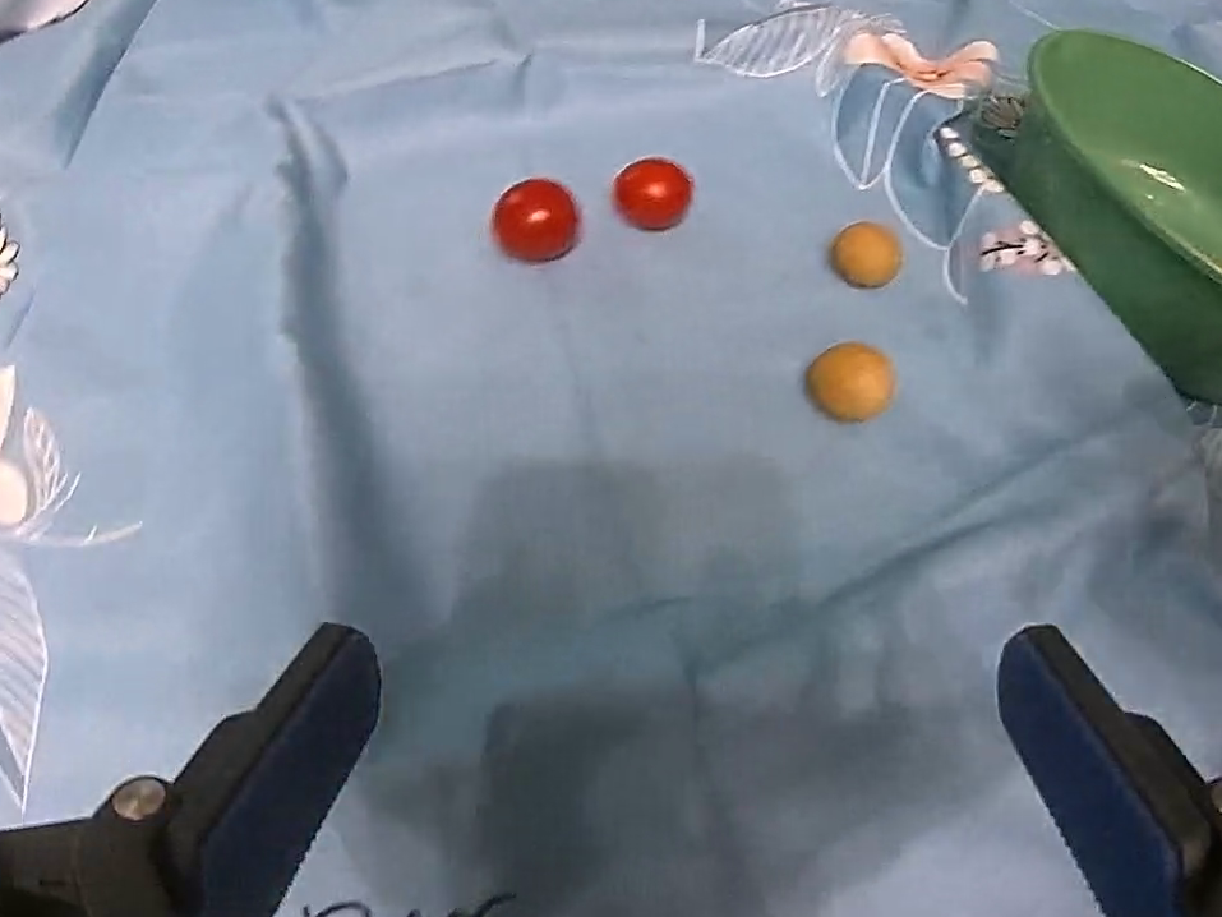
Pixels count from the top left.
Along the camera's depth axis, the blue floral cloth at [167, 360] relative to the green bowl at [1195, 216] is closer.
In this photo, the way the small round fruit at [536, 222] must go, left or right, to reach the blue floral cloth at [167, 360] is left.
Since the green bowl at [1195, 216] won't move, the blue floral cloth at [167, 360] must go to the right in the image to meet it.
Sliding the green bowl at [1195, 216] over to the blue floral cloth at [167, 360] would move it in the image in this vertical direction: down.
